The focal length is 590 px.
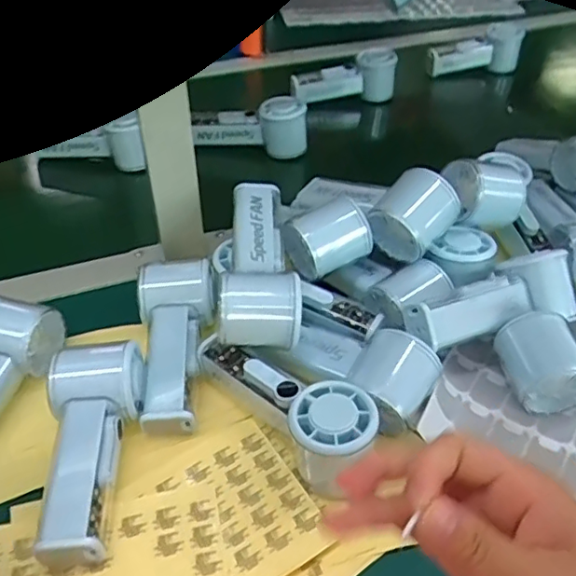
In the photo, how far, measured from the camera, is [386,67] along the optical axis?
863mm

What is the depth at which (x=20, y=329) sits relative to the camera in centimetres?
45.0

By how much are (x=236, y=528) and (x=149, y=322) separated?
0.184 meters

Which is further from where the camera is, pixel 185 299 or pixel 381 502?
pixel 185 299

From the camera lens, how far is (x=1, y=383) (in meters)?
0.434

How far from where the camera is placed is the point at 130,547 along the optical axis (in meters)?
0.365

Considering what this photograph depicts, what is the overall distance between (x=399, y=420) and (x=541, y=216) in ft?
1.038

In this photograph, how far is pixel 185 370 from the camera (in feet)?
1.459

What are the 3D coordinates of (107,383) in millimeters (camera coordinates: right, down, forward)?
(-126, 67, 410)

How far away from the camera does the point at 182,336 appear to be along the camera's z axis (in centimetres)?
46.1

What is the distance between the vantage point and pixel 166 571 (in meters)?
0.355

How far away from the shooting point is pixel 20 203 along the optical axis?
1097 millimetres

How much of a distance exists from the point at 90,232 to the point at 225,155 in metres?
0.427

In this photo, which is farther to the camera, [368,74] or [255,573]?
[368,74]

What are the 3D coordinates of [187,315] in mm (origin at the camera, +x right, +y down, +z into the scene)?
(-82, 22, 479)

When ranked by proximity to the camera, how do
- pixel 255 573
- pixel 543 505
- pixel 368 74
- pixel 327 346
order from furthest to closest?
pixel 368 74 > pixel 327 346 > pixel 255 573 > pixel 543 505

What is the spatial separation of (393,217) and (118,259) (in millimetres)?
292

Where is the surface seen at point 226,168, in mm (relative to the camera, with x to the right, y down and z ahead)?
(-82, -159, 779)

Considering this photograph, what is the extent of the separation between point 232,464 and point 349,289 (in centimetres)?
18.9

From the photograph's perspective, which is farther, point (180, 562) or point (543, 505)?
point (180, 562)

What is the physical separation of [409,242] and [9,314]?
0.320 meters

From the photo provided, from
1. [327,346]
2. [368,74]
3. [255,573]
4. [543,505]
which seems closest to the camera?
[543,505]

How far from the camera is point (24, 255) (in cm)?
112.2
